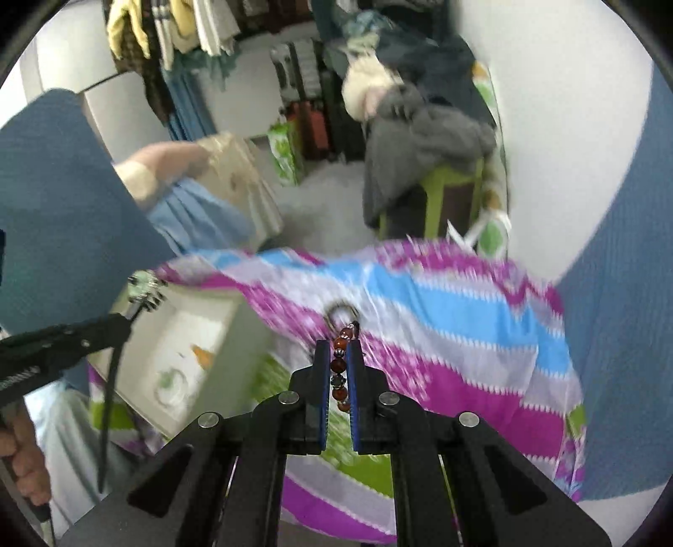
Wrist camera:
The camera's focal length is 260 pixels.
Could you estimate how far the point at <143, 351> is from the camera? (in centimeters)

35.0

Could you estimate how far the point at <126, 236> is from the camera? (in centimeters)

35.4

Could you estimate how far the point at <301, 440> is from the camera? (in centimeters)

6.3

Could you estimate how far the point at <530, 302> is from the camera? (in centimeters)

26.3

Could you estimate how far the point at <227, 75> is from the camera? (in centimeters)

120.6

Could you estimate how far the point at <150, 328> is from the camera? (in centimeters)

36.7

